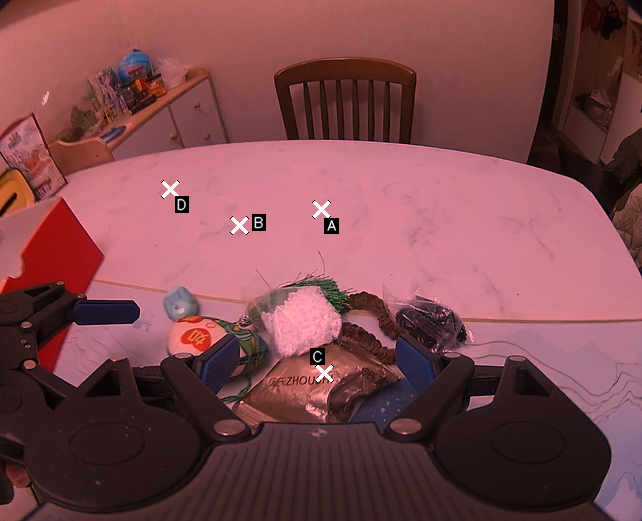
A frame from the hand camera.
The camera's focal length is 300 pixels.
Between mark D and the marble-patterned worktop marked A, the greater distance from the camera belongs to mark D.
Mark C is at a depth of 180 mm.
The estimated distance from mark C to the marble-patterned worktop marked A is 209 mm.
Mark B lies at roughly 339 mm from the camera.
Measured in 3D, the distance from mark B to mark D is 173 mm.
